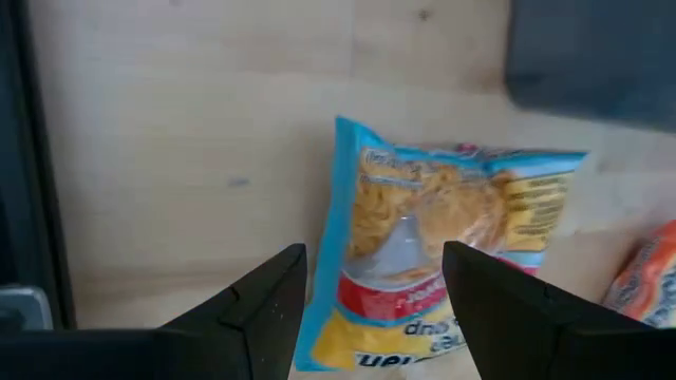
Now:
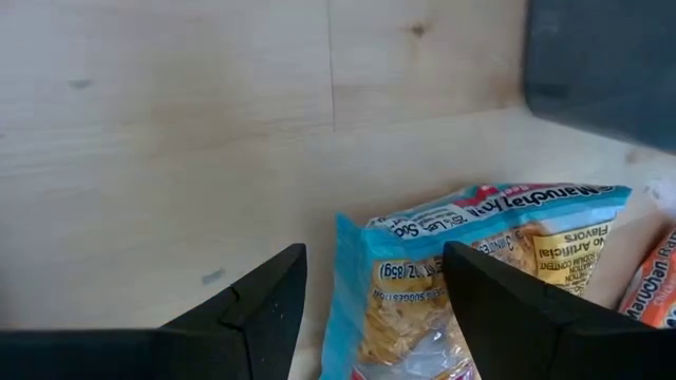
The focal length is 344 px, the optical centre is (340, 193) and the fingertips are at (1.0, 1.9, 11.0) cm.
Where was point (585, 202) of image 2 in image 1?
[549, 157]
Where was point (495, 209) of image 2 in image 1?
[471, 155]
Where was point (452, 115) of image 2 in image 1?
[443, 90]
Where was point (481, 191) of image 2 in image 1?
[462, 147]
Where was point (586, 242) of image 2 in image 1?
[549, 188]
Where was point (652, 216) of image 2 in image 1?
[624, 232]
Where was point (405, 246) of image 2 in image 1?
[391, 147]
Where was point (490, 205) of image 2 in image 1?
[468, 154]
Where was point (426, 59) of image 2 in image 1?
[425, 39]
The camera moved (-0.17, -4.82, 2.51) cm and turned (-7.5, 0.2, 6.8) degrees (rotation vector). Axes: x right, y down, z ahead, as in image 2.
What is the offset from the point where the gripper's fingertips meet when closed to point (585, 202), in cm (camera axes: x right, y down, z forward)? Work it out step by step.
In image 1: (549, 157)
Lens distortion: small
Without the rotation = (549, 157) rotated by (7.5, -0.2, -6.8) degrees = (544, 85)
Parallax in y = 85 − 202 = -117 px
Pixels from centre = 85 − 193 = -108 px
Depth = (focal length × move down − pixels from centre × move ahead) / parallax = (344 × (-4.82) − (-108) × 2.51) / (-117) = (-1658.08 − (-271.08)) / (-117) = -1387 / (-117) = 11.9 cm
Right of the camera = (x − centre x) × depth / focal length = (585 − 340) × 11.9 / 344 = 8.5 cm
Down from the camera = (y − centre y) × depth / focal length = (202 − 193) × 11.9 / 344 = 0.3 cm
Offset = (right, down, depth) − fingertips = (8.5, 0.3, 11.9) − (1.0, 1.9, 11.0) = (7.5, -1.6, 0.9) cm
Between the fingers? no
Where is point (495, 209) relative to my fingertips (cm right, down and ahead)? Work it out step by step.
In image 1: (471, 155)
Lens distortion: small
Without the rotation = (471, 155) rotated by (7.5, -0.2, -6.8) degrees = (465, 93)
Parallax in y = 93 − 209 = -116 px
Pixels from centre = 93 − 193 = -100 px
Depth = (focal length × move down − pixels from centre × move ahead) / parallax = (344 × (-4.82) − (-100) × 2.51) / (-116) = (-1658.08 − (-251)) / (-116) = -1407.08 / (-116) = 12.1 cm
Right of the camera = (x − centre x) × depth / focal length = (495 − 340) × 12.1 / 344 = 5.5 cm
Down from the camera = (y − centre y) × depth / focal length = (209 − 193) × 12.1 / 344 = 0.6 cm
Offset = (right, down, depth) − fingertips = (5.5, 0.6, 12.1) − (1.0, 1.9, 11.0) = (4.5, -1.3, 1.1) cm
Between the fingers? no
